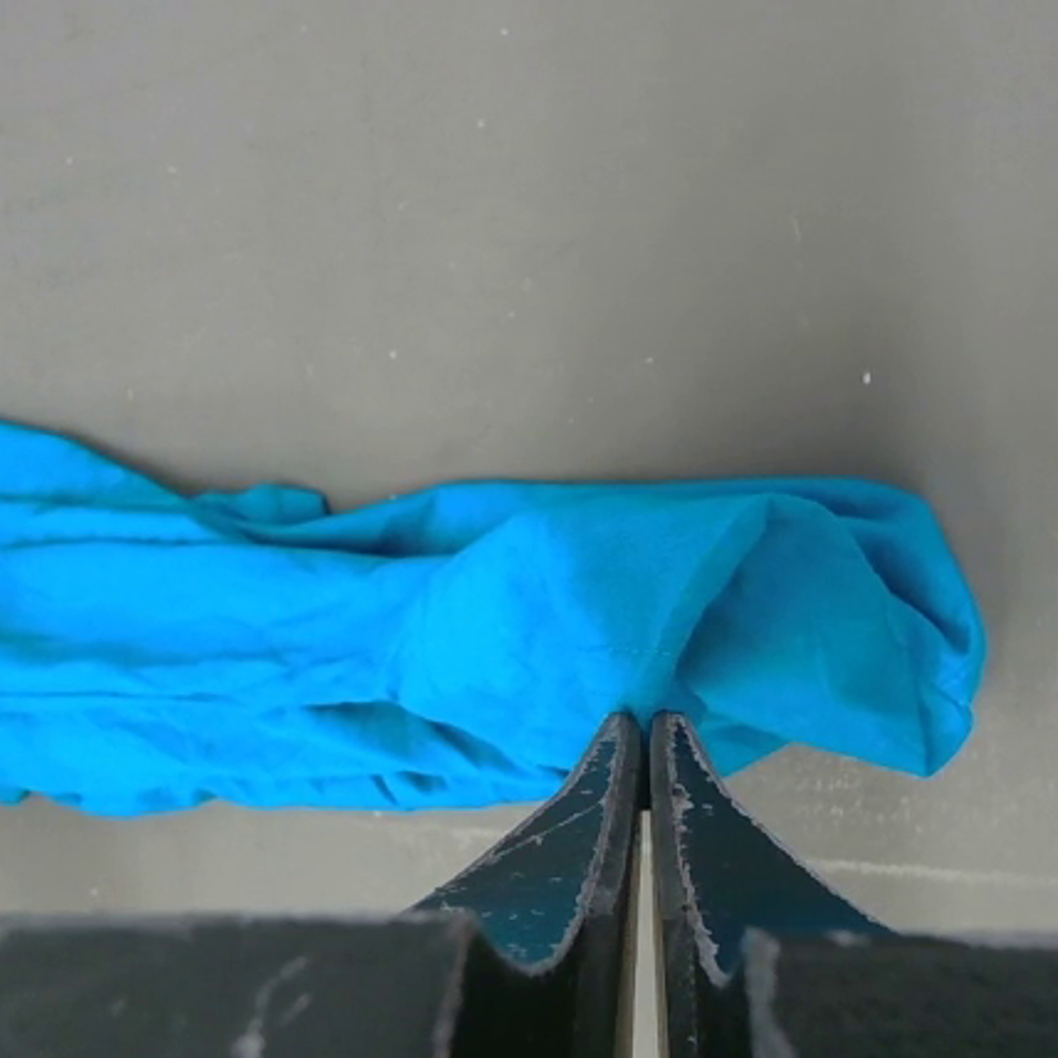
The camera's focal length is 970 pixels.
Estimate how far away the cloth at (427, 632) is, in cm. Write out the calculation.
Actual span: about 10.5 cm
Edges: (418, 806), (435, 487)
Span in the image = sqrt((435 - 418)^2 + (806 - 487)^2) = 319 px
Depth = focal length * actual span / span in the image = 970 * 10.5 / 319 = 31.9 cm
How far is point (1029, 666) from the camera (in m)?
0.263
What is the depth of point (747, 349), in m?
0.282
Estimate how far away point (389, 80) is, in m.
0.316
